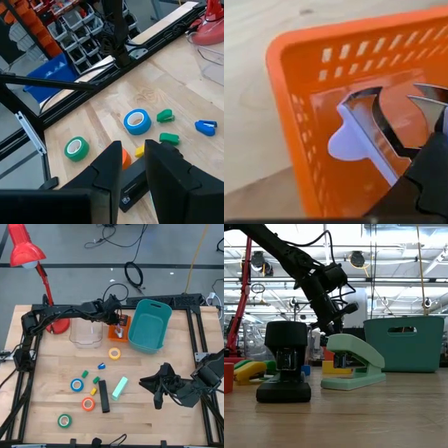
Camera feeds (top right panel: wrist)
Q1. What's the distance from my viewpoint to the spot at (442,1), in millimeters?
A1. 185 mm

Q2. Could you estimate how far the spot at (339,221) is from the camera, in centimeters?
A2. 3.8 cm

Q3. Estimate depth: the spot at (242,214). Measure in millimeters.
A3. 167 mm

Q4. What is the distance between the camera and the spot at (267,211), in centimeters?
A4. 16.8 cm

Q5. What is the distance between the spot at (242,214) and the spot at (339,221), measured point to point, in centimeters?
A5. 13.9 cm

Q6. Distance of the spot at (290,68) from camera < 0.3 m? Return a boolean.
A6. true

